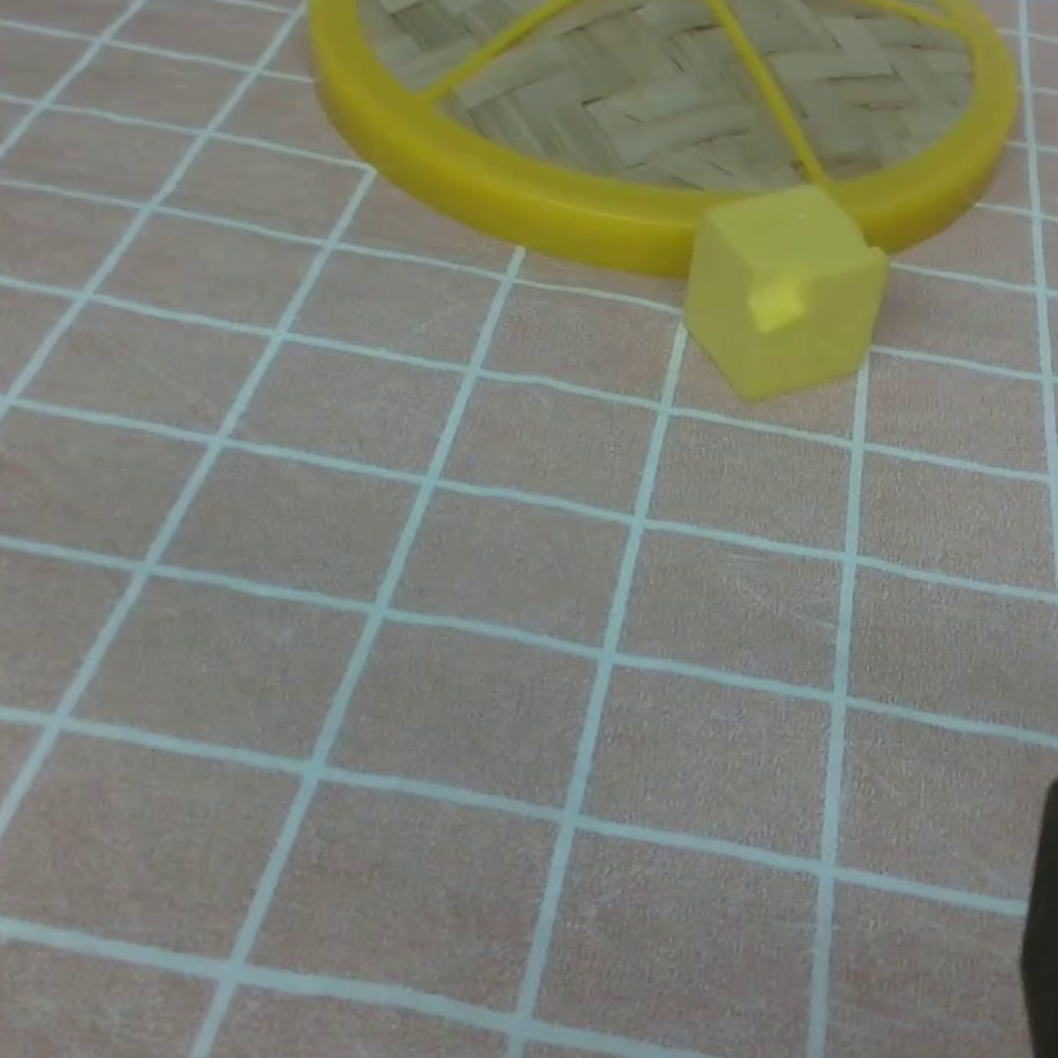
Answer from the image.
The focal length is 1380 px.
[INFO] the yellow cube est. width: 5.7 centimeters
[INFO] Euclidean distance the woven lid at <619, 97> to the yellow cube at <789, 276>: 11.7 centimeters
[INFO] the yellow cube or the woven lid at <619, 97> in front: The yellow cube
